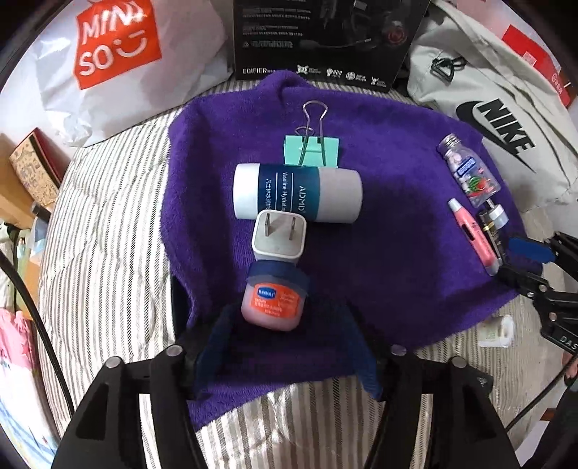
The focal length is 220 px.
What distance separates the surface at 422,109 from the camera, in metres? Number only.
0.170
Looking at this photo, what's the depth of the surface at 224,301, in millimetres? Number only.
125
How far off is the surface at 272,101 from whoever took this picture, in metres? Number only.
0.153
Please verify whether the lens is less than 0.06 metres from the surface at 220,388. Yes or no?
No.
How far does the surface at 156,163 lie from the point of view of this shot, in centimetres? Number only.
16.6
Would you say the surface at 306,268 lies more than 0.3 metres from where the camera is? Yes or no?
No.
